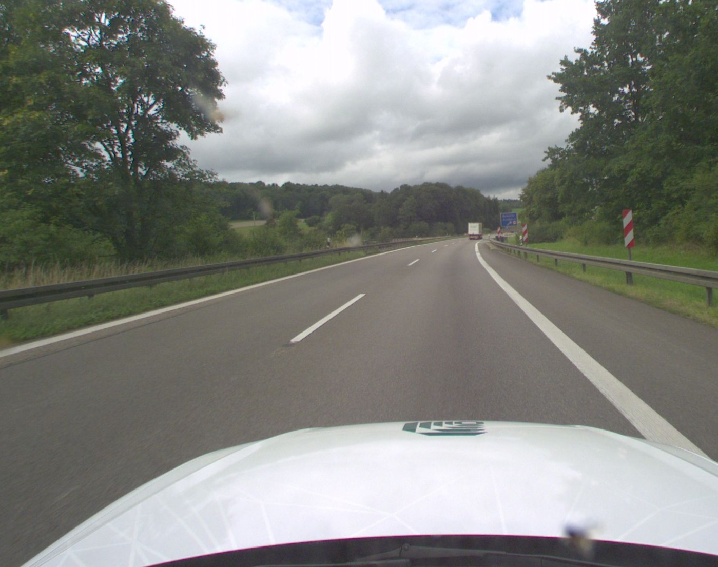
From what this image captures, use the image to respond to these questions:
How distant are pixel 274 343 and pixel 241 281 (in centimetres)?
919

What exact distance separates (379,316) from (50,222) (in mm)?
10517

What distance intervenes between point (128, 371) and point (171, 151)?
52.2ft

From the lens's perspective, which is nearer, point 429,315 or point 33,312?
point 429,315

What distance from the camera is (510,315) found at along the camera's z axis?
29.7ft

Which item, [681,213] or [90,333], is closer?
[90,333]

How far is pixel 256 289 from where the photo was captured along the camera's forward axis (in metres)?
15.2

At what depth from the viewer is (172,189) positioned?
830 inches

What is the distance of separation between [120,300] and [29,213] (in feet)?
20.0

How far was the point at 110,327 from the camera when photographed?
951cm

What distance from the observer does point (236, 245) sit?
32938mm

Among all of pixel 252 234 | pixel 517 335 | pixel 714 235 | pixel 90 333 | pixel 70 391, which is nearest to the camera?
pixel 70 391

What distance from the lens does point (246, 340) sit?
776 cm

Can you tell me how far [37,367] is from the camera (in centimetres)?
683

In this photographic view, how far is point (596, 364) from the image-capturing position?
5.52m

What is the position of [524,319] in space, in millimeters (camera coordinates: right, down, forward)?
(2930, 627, 8455)

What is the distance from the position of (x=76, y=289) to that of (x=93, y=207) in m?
8.63

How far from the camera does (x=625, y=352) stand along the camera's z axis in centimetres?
592

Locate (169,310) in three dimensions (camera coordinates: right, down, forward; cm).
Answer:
(-385, 50, 1134)

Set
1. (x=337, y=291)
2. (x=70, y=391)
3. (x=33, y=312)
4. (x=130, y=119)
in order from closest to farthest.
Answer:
(x=70, y=391) → (x=33, y=312) → (x=337, y=291) → (x=130, y=119)

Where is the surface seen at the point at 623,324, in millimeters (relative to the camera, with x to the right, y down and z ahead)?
(4360, 679, 7701)

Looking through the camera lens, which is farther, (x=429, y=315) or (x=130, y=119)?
(x=130, y=119)

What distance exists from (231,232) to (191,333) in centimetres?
2341
